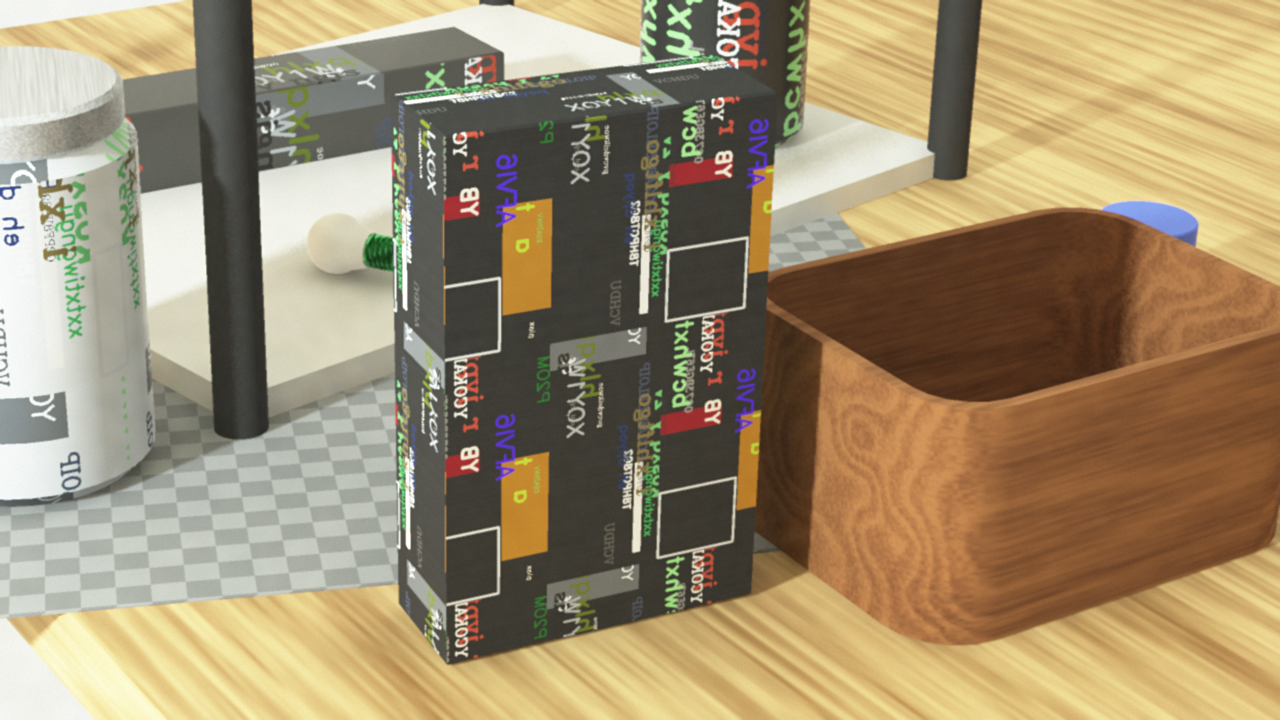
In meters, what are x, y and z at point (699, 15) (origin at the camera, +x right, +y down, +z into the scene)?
(0.026, -0.152, 1.072)

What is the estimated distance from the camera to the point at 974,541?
2.386ft

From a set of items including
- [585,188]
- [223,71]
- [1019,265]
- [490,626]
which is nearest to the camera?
[585,188]

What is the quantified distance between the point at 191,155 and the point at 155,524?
286 millimetres

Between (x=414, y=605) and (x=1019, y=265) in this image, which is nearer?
(x=414, y=605)

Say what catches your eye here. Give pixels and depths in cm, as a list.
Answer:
- box (578, 347): 70.0 cm

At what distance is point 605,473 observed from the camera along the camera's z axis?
721mm

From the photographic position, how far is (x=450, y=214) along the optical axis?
66.4 centimetres

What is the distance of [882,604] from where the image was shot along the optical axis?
749 mm

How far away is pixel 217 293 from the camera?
0.83m

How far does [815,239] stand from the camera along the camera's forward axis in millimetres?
1044

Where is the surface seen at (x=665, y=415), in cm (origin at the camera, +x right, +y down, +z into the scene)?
(0.8, 1.7, 72.3)

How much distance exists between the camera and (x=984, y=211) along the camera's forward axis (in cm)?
108.1

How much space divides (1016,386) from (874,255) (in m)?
0.10

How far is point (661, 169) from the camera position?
689 millimetres

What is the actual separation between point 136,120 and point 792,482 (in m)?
0.38

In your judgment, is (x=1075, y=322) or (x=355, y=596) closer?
(x=355, y=596)

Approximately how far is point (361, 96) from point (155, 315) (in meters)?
0.20
